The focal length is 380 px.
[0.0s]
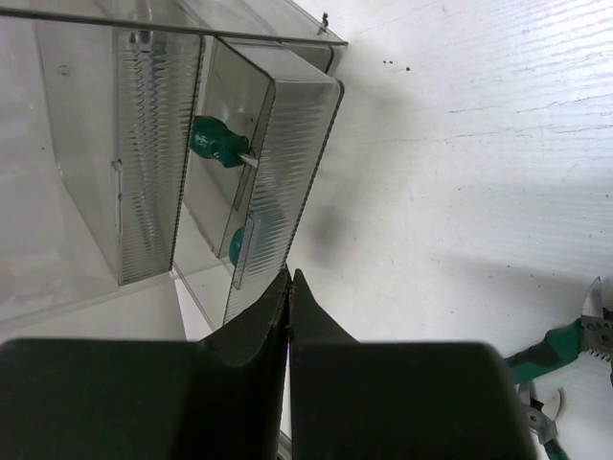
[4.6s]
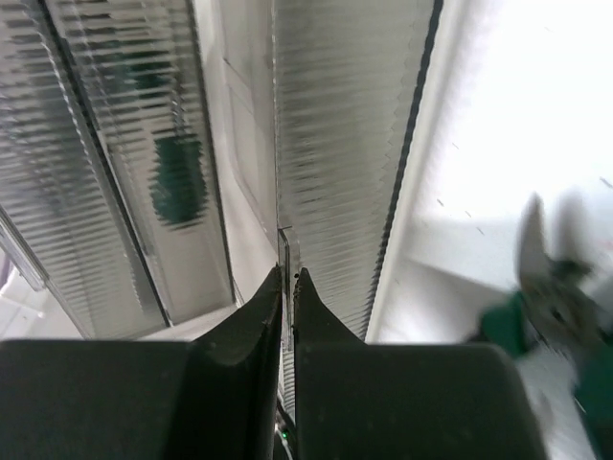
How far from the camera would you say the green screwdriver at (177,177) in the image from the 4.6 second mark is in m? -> The depth is 0.221 m.
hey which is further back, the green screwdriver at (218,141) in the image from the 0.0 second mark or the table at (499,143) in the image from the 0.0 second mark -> That would be the green screwdriver.
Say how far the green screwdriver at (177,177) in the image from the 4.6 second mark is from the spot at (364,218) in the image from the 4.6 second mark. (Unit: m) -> Close to 0.127 m.
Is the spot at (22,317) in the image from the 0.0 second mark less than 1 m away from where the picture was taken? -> yes
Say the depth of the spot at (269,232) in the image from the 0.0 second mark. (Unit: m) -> Close to 0.267 m.
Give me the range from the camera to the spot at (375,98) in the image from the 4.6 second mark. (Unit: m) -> That's 0.117 m.
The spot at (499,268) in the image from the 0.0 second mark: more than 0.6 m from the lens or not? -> no
